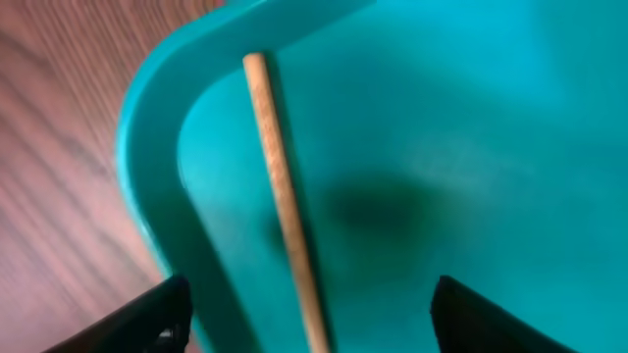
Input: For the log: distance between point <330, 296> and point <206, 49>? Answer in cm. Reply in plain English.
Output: Measured in 3D, the distance from point <330, 296> to point <206, 49> is 10.1 centimetres.
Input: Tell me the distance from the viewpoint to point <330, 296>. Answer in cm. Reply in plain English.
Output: The camera's distance to point <330, 296> comes out to 12.6 centimetres.
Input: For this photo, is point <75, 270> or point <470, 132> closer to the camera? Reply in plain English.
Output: Between point <75, 270> and point <470, 132>, the one that comes first in depth is point <470, 132>.
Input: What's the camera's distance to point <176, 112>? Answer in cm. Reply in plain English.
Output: Looking through the camera, point <176, 112> is about 11.6 centimetres away.
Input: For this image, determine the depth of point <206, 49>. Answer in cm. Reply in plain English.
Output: The distance from the camera to point <206, 49> is 10.3 centimetres.
